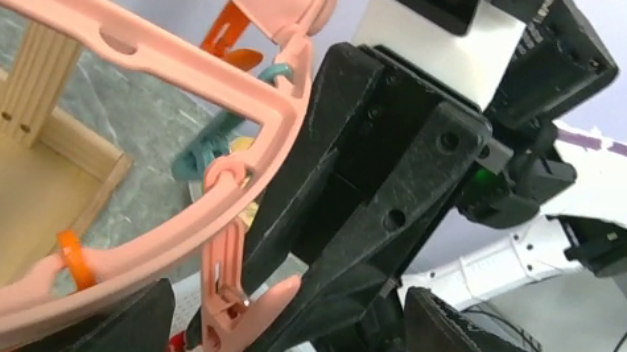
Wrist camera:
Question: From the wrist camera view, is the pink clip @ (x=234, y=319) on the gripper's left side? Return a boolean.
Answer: true

